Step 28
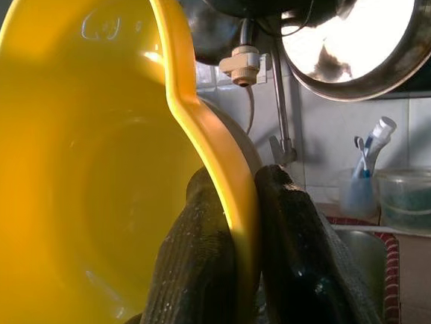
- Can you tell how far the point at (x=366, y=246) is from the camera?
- The depth is 20.3 in.
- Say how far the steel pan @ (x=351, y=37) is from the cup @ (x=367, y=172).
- 9.0 in
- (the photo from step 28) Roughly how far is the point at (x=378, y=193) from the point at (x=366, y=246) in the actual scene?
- ~3.7 in
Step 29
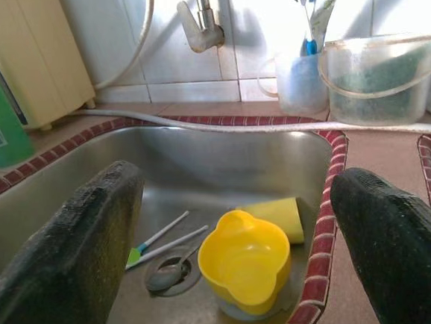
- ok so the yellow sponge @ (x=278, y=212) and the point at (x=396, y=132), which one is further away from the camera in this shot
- The farther one is the yellow sponge @ (x=278, y=212).
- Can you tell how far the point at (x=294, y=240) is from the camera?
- Roughly 15.9 in from the viewpoint.
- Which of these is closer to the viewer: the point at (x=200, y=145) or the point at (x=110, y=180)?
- It's the point at (x=110, y=180).
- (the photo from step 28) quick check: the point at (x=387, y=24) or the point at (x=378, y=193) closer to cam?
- The point at (x=387, y=24) is nearer the lens.
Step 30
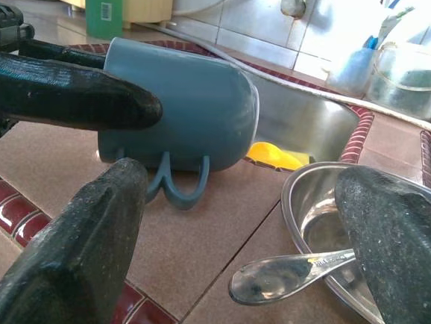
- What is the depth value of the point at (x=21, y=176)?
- Roughly 7.2 in.
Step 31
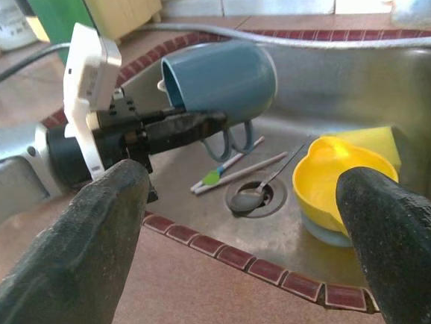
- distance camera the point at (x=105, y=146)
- Its depth is about 8.4 in.
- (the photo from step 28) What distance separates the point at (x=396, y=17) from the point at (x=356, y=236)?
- Just about 13.9 in.
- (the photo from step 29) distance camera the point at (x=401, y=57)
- 11.3 in.
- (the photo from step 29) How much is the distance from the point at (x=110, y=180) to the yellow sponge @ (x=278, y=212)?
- Estimated: 14.9 in.
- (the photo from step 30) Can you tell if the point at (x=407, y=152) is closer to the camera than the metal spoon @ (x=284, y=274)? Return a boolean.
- false
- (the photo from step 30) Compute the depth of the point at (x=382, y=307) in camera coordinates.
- Around 3.0 in.
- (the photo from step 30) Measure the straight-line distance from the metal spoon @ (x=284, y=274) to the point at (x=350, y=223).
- About 1.2 in, straight-line.
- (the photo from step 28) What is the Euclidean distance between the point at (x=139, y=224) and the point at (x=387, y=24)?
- 17.9 in
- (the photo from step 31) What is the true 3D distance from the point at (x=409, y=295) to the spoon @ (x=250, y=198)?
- Straight line: 13.9 in.
